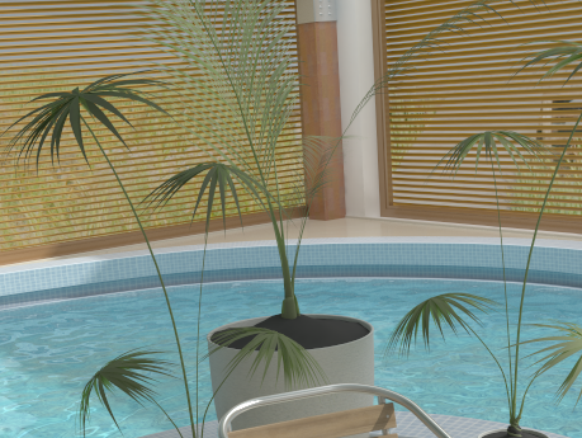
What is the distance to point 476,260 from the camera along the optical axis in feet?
33.1

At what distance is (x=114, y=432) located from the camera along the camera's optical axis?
6.23 meters

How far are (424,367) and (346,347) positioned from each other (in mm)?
3168

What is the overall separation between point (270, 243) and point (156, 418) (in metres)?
4.51

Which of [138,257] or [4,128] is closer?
[138,257]

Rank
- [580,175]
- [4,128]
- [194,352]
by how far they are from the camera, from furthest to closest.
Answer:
[4,128], [580,175], [194,352]

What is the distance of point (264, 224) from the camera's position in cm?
1271

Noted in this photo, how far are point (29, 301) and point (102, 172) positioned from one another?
8.17 meters

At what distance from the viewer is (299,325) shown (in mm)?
4363

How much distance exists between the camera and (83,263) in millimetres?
10336

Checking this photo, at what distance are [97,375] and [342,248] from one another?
6.96 meters

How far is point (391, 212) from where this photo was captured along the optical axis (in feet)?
41.8

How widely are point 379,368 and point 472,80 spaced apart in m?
5.33

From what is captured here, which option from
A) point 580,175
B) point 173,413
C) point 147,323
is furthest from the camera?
point 580,175

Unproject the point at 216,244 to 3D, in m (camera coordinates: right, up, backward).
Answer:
(-0.73, -0.25, -10.97)

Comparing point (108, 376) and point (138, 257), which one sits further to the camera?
point (138, 257)

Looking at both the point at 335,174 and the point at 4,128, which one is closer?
the point at 335,174

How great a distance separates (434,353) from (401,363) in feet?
1.07

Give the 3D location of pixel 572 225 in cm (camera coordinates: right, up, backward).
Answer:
(259, -7, -1082)

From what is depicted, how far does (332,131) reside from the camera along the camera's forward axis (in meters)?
12.8

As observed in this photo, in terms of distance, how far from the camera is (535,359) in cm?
736

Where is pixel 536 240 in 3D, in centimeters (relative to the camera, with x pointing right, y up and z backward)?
(210, -20, -1001)

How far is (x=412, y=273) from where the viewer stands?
10.5m
